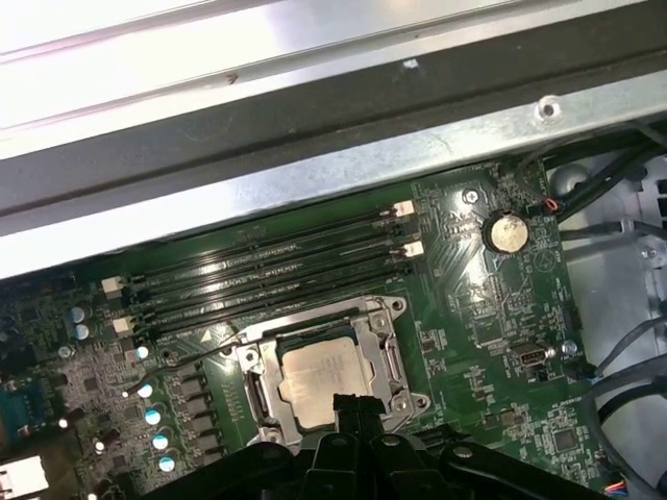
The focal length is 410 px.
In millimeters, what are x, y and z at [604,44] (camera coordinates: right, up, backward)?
(47, 36, -70)

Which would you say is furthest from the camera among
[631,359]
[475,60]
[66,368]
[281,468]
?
[631,359]

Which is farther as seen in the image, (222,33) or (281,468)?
(222,33)

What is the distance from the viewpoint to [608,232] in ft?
0.798

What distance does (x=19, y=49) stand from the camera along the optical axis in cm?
23.1

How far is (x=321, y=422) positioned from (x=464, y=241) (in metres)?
0.124

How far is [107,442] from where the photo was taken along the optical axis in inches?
8.46

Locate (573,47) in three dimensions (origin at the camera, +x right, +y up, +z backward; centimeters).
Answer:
(4.1, 3.6, -7.0)

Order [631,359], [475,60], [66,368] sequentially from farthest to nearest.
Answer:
[631,359] > [66,368] > [475,60]

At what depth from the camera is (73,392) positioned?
0.723ft

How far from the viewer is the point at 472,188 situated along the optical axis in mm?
223

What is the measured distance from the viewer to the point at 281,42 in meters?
0.239

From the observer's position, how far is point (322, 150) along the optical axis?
0.070 meters

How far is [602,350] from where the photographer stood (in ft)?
0.805

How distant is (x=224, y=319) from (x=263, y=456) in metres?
0.121

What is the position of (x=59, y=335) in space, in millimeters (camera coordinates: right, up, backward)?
(-147, -43, -219)

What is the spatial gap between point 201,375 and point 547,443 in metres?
0.199

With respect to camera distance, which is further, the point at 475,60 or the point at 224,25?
the point at 224,25

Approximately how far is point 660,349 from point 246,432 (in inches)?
9.93

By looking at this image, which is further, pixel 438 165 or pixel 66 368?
pixel 66 368

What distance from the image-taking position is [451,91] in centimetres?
6.9

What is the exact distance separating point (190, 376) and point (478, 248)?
0.171m

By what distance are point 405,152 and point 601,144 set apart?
22.7cm
